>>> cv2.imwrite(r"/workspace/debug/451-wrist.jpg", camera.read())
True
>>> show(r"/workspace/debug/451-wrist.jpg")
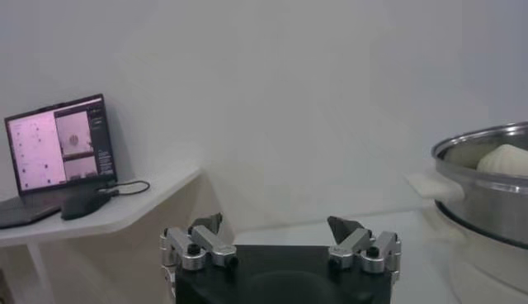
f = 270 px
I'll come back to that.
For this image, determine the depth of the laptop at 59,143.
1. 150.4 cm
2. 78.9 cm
2
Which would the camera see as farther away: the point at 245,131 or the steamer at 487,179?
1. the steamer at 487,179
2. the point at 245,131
2
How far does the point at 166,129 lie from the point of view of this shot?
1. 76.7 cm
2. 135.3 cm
1
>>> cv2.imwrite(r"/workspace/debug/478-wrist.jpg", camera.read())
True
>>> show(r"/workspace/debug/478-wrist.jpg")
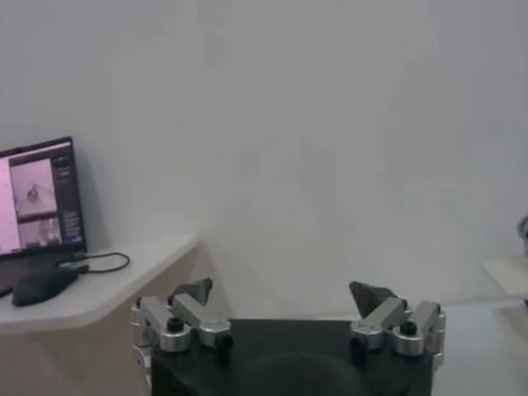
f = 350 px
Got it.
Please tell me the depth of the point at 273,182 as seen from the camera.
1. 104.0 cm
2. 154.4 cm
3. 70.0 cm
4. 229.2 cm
3
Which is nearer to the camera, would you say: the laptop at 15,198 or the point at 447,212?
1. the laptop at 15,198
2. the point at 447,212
2
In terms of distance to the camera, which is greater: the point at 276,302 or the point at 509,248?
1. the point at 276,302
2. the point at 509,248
1
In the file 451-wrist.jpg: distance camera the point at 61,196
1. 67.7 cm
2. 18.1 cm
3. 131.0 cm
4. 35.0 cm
1
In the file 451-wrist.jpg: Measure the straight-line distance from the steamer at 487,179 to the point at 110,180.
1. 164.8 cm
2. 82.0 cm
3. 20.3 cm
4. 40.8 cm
2
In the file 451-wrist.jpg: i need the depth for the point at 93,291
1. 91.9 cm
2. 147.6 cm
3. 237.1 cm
1
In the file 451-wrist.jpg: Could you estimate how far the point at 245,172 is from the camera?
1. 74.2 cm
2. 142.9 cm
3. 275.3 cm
1
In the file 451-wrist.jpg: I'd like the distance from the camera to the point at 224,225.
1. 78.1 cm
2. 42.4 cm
1
